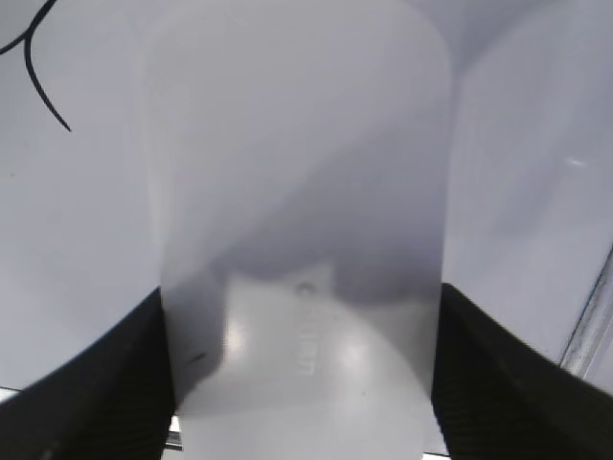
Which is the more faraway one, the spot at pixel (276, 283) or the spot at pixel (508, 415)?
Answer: spot at pixel (276, 283)
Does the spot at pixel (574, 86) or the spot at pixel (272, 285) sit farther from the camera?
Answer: spot at pixel (574, 86)
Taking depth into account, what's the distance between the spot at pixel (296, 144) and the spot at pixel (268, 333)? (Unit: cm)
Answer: 4.2
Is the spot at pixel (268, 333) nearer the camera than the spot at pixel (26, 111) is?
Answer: yes
